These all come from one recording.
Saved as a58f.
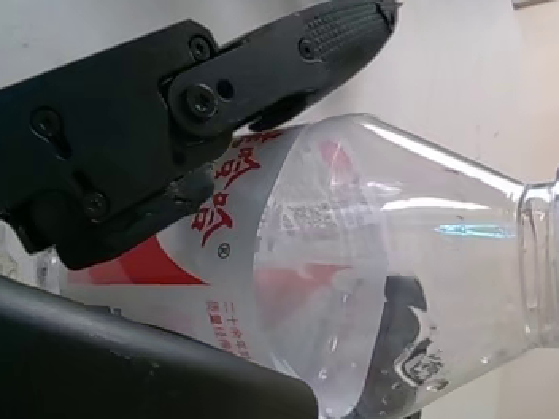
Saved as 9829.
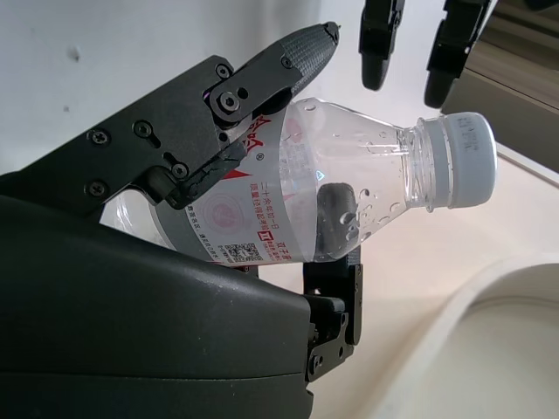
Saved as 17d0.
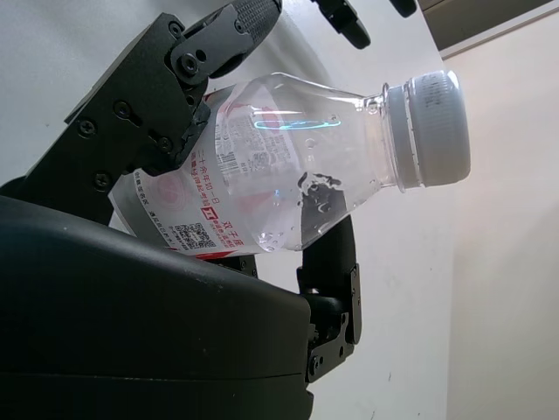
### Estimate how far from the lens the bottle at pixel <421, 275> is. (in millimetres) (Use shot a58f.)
106 mm

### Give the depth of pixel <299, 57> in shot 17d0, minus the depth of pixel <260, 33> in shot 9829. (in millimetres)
137 mm

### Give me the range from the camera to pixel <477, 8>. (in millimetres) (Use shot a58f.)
726 mm

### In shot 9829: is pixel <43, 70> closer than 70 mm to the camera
nope

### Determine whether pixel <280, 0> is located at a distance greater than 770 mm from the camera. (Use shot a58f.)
nope

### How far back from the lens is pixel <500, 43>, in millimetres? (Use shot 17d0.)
926 mm

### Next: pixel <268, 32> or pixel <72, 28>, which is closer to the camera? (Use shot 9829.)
pixel <72, 28>

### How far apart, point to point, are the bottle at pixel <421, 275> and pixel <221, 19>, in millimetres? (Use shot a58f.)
213 mm

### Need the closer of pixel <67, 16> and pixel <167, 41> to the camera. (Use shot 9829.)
pixel <67, 16>

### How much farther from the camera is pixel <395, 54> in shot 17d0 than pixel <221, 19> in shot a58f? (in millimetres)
328 mm

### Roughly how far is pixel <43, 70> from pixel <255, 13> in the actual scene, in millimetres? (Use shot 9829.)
124 mm

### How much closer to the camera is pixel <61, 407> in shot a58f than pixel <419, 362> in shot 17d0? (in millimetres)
461 mm

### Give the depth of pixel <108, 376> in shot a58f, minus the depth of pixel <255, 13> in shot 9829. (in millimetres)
-149 mm

